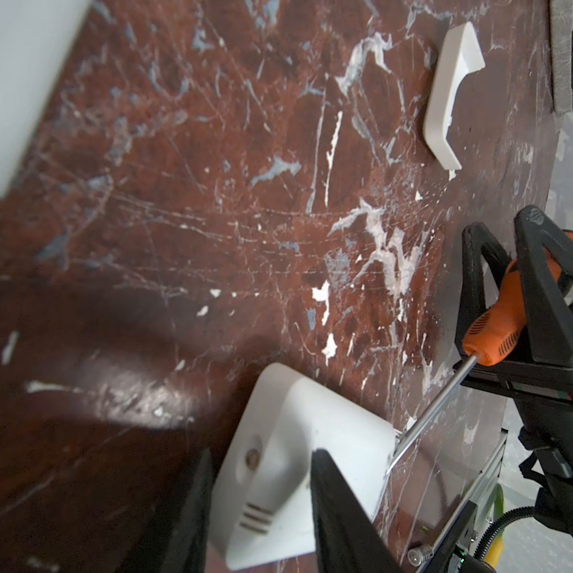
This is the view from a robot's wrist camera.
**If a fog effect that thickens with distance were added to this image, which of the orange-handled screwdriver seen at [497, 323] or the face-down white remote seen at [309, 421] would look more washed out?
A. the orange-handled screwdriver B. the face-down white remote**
A

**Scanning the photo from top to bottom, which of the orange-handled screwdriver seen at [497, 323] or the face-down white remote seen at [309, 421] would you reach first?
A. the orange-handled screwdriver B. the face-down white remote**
A

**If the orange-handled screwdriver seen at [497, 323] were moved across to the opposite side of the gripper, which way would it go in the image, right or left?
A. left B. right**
A

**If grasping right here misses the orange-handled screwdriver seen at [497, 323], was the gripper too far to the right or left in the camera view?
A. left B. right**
A

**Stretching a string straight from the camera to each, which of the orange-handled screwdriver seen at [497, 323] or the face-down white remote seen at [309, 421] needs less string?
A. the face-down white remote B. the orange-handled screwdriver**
A

